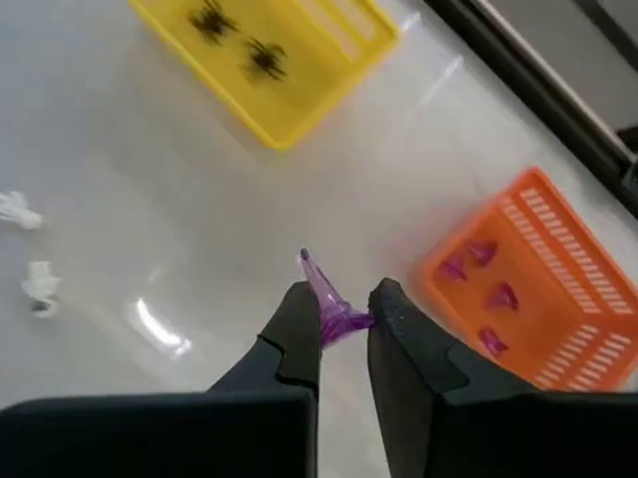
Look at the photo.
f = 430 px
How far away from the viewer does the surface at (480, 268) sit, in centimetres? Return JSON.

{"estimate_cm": 33.0}

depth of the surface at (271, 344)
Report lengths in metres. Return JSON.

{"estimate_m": 0.074}

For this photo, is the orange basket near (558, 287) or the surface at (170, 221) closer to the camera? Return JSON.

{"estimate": "surface at (170, 221)"}

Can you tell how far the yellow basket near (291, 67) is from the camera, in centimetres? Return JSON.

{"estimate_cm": 30.7}

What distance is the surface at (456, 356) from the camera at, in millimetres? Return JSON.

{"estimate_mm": 71}

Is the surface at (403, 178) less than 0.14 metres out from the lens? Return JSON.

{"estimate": false}

